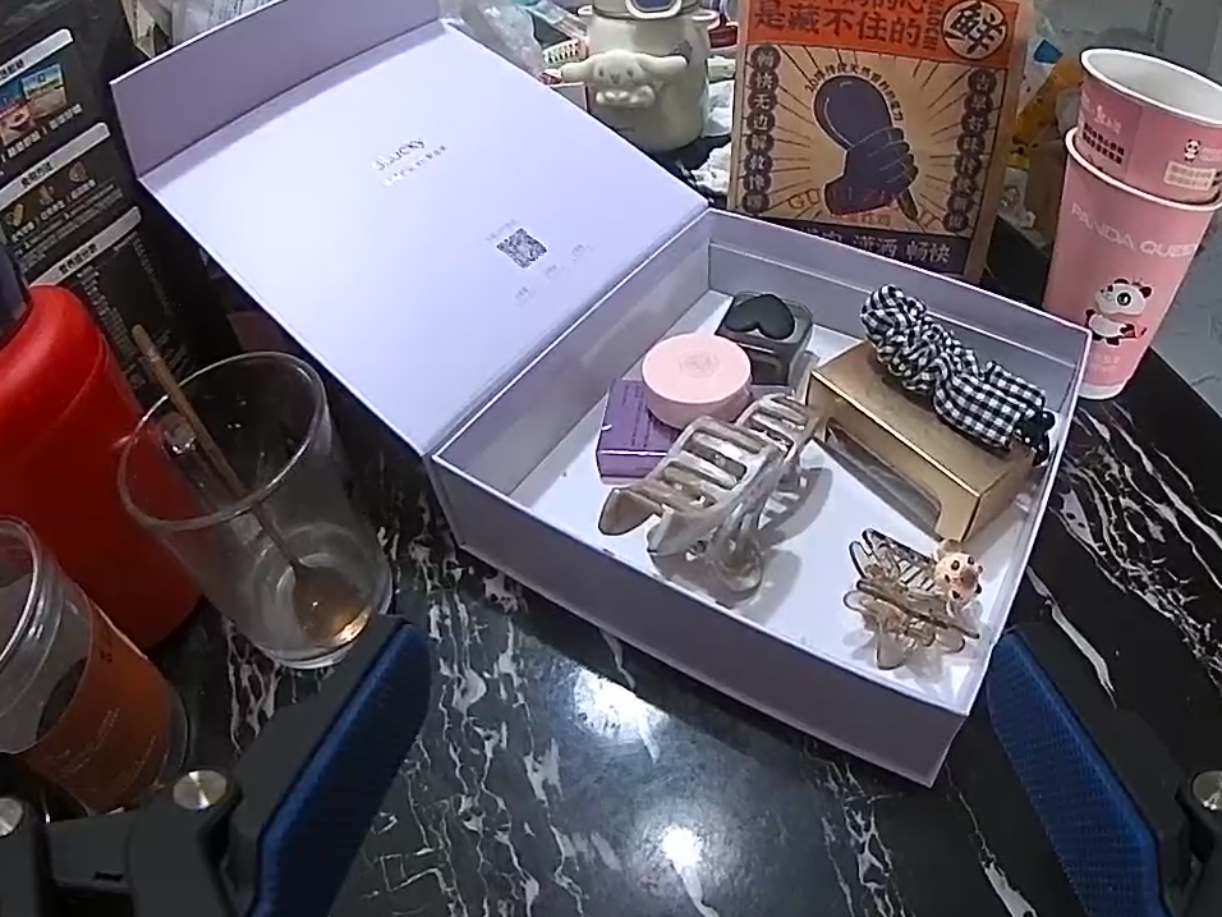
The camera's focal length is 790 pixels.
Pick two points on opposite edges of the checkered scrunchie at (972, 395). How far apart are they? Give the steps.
True size ~ 10.2 cm
Edges: (861, 311), (1050, 448)
Size in pixels = sqrt((1050 - 861)**2 + (448 - 311)**2) = 233 px
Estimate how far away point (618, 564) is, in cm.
26.3
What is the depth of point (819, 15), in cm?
35.1
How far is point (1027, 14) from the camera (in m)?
0.331
